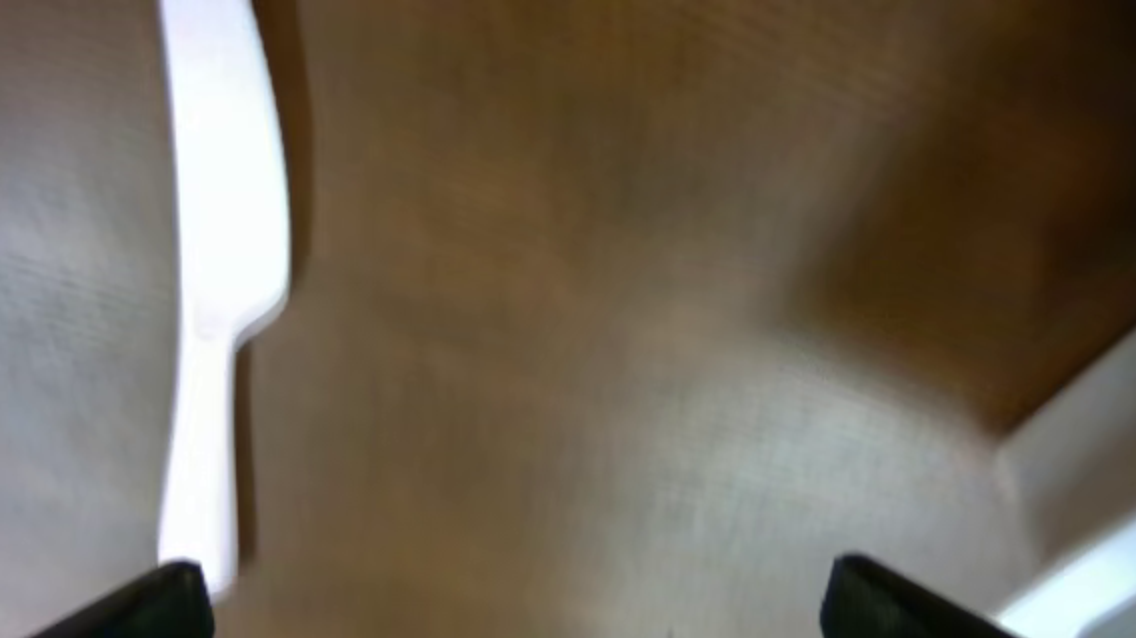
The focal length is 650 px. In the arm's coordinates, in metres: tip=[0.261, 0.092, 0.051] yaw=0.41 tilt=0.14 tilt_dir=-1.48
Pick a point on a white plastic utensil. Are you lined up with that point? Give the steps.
White plastic utensil: pixel (229, 157)
Going straight down, the gripper lands at: (532, 356)
Gap right in the picture ≈ -0.058 m
Gap up in the picture ≈ 0.045 m
Picture right, in the arm's axes = (cos(yaw), sin(yaw)) = (cos(0.41), sin(0.41)) = (0.917, 0.399)
Picture up, in the arm's axes = (-sin(yaw), cos(yaw)) = (-0.399, 0.917)
Move = gap right × picture right + gap up × picture up = -0.058 × (0.917, 0.399) + 0.045 × (-0.399, 0.917) = (-0.071, 0.018) m
Target = tip + move = (0.261, 0.092) + (-0.071, 0.018) = (0.190, 0.110) m
Distance to move = √((-0.071)² + 0.018²) = 0.073 m
Lined up (within 0.02 m)? 0.073 ≥ 0.02, so no
